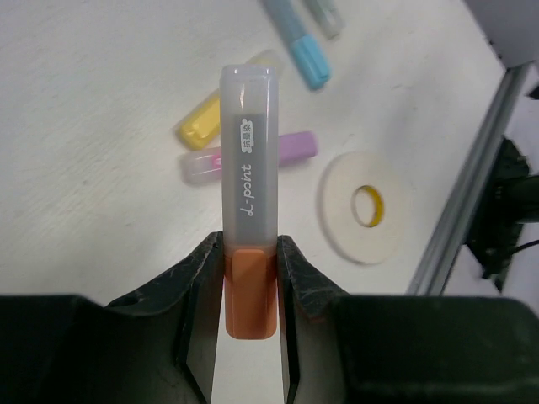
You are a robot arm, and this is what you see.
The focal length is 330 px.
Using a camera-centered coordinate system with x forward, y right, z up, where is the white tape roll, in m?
(0.319, 0.097, -0.026)
